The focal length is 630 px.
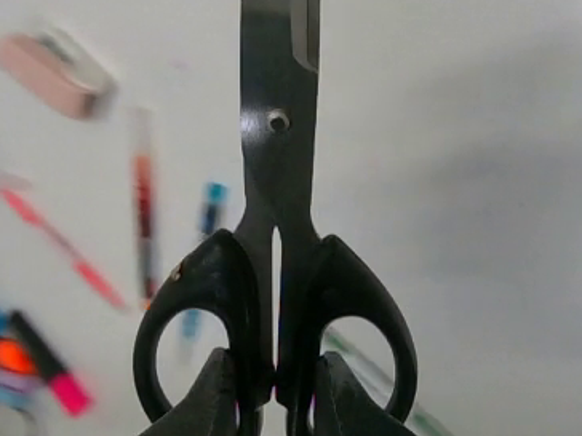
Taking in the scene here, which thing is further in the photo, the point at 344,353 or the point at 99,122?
the point at 99,122

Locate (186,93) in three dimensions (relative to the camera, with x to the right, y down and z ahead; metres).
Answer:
(-0.059, -0.069, 0.358)

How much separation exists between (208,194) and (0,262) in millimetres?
249

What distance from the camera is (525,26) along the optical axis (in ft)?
0.836

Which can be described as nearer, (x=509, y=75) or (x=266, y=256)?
(x=266, y=256)

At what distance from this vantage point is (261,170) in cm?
12.2

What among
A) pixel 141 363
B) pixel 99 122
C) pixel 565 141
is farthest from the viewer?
pixel 99 122

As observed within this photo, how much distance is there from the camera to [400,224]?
1.017ft

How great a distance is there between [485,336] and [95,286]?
0.934ft

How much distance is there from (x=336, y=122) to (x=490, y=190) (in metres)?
0.081

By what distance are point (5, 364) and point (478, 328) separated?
0.420m

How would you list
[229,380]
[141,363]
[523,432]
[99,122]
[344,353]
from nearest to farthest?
[229,380]
[141,363]
[523,432]
[344,353]
[99,122]

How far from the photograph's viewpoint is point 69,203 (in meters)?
0.445

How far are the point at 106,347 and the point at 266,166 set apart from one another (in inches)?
15.57

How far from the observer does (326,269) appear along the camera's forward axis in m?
0.133

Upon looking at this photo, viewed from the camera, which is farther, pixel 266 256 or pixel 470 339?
pixel 470 339

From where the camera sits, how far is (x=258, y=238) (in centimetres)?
13.0

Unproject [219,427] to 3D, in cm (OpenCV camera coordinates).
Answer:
(-1.1, 3.1, 9.2)

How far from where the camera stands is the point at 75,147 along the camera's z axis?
42.3 cm

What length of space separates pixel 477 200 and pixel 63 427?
0.441 meters

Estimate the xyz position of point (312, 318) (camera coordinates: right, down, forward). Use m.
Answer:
(0.005, 0.022, 0.135)

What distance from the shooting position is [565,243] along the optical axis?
0.271 meters

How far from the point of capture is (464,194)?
288 mm
